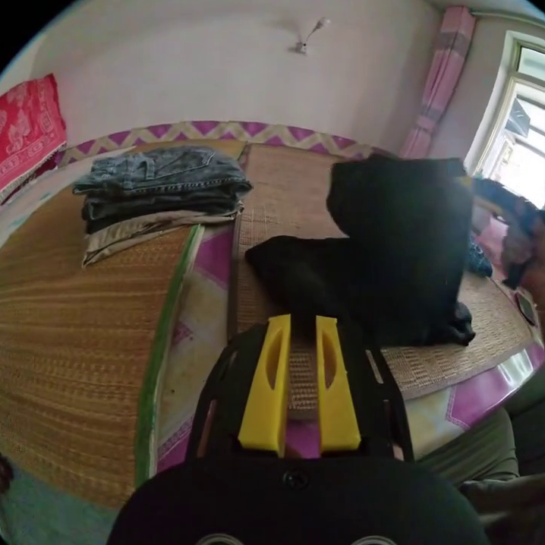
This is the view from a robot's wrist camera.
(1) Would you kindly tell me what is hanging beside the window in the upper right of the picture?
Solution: It is a pink curtain.
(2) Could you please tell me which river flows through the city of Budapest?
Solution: The Danube flows through Budapest.
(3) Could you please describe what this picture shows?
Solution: A gripper with yellow fingers is in front of woven mats, with a stack of folded clothes on the left and a black garment on the right, in a room with a bright window.
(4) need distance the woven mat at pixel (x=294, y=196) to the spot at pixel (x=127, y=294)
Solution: 0.581 m
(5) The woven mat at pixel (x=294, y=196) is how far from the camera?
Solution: 0.714 m
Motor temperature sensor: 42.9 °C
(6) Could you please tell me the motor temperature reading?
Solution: 42.9 °C
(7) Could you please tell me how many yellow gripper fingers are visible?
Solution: Two yellow fingers.
